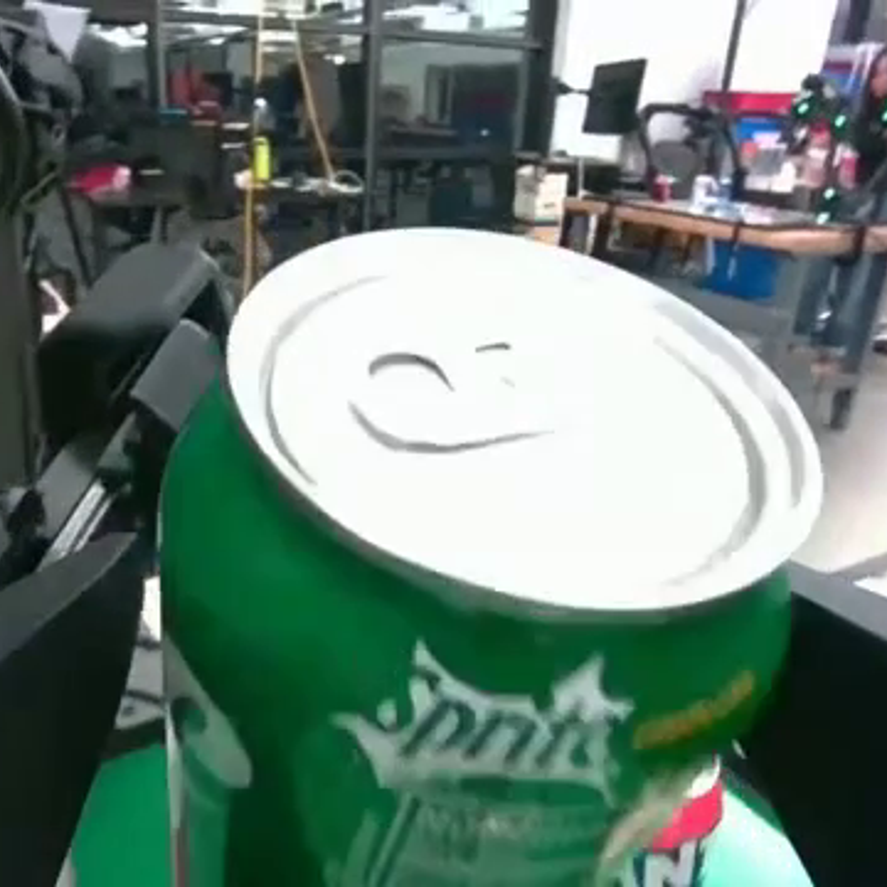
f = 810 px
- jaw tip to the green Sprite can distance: 4.3 cm.
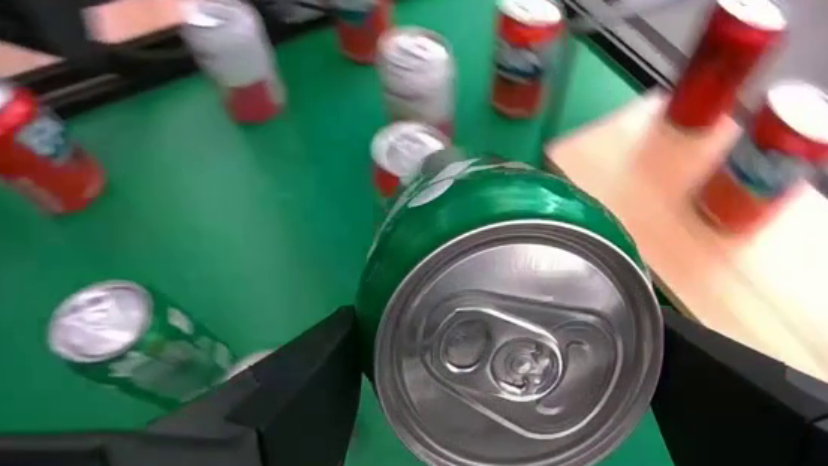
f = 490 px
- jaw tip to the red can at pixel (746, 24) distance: 40.5 cm.
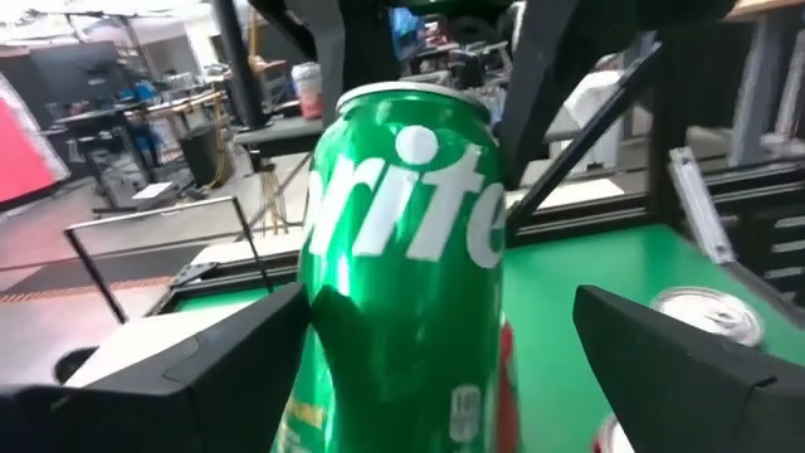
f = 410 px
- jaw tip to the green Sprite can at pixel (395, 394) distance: 2.7 cm.
